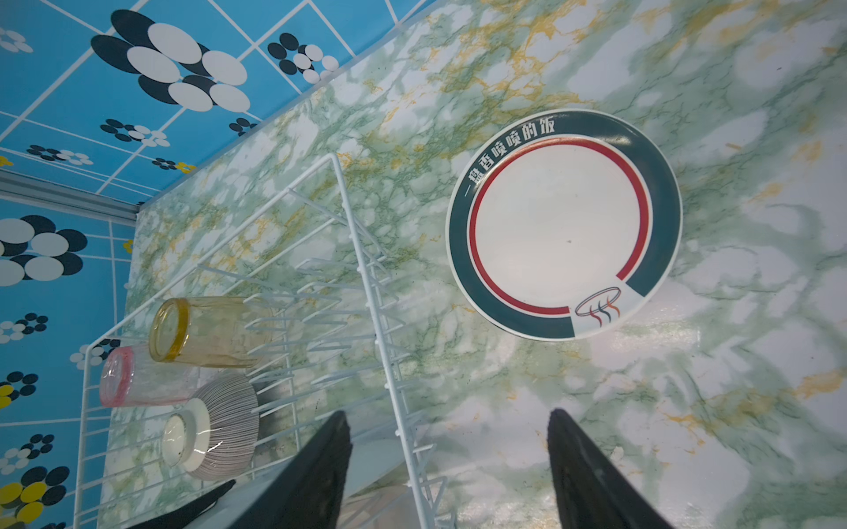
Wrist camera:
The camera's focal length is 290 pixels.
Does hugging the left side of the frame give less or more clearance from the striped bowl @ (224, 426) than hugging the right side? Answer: less
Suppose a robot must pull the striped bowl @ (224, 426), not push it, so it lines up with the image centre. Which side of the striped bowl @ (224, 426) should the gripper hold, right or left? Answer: right
